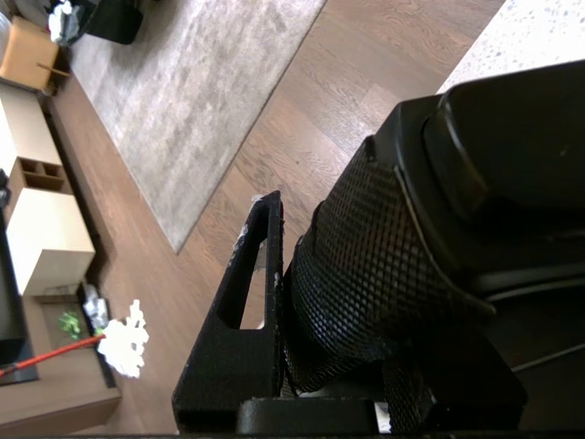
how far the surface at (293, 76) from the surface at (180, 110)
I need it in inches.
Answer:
Roughly 31.9 in.
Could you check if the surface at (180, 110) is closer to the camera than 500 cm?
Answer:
Yes.
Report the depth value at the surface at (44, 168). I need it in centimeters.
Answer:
Close to 292.1 cm.
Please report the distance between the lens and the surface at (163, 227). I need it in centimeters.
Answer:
218.0 cm from the camera.
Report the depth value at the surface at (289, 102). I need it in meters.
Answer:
Roughly 1.672 m from the viewpoint.
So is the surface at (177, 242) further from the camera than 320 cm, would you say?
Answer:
No.
